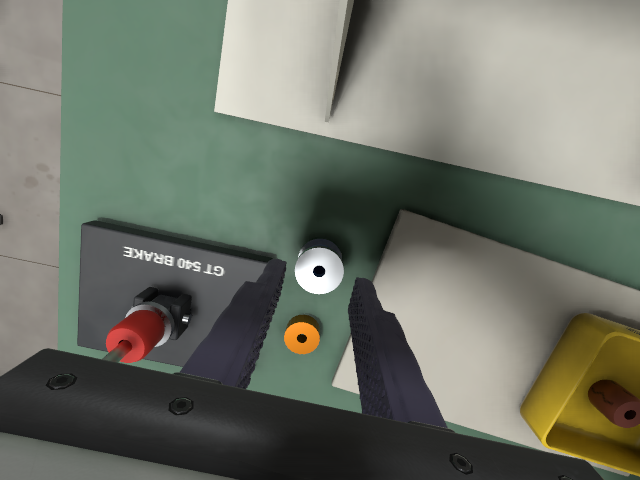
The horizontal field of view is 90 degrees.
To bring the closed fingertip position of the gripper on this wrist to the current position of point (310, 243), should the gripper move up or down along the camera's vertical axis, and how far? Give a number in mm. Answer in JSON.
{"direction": "up", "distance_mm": 27}

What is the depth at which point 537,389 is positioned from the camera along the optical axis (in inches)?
10.73

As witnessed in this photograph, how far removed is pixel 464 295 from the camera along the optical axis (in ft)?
0.866

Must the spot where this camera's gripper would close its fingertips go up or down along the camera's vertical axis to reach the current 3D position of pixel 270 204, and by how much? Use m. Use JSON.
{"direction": "up", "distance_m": 0.058}

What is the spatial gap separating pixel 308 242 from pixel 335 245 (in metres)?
0.022

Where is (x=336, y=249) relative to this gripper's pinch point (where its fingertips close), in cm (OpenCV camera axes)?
(1.5, -2.2, 5.3)

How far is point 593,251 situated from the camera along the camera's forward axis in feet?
0.855

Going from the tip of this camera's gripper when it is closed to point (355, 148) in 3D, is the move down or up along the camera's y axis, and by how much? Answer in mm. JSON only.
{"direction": "up", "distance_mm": 100}

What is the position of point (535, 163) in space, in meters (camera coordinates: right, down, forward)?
(0.164, -0.058, 0.242)

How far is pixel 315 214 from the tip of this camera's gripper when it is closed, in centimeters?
7.3

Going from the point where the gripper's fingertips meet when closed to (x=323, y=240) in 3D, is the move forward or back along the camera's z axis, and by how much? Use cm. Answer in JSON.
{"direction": "forward", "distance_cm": 5.1}

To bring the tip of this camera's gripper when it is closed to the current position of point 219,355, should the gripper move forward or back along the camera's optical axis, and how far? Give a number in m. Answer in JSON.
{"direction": "back", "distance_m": 0.108}

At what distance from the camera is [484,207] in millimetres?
254

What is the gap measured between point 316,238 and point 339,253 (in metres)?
0.022

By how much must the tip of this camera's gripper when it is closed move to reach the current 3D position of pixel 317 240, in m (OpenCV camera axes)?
(-0.001, -0.029, 0.052)

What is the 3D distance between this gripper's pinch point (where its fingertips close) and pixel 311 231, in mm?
67

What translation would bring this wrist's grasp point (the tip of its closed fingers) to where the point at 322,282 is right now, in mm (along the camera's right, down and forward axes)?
(3, 2, 30)

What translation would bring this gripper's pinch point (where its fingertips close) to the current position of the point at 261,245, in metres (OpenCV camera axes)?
(-0.047, -0.025, 0.060)

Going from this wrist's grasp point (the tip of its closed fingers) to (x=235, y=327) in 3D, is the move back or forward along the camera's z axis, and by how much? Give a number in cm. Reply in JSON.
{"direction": "back", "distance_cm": 9.1}
